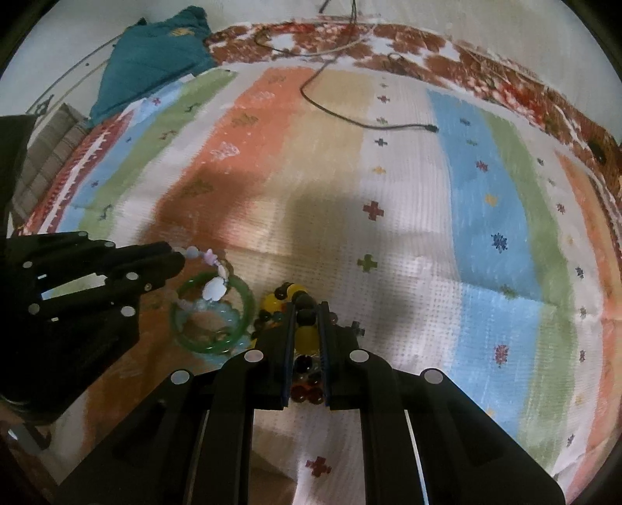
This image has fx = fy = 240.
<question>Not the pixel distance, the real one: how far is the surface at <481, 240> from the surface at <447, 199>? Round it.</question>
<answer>6 cm</answer>
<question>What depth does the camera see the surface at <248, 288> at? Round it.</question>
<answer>19 cm</answer>
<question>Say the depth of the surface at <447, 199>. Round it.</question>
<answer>22 cm</answer>
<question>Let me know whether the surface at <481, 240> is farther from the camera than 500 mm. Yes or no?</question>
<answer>no</answer>
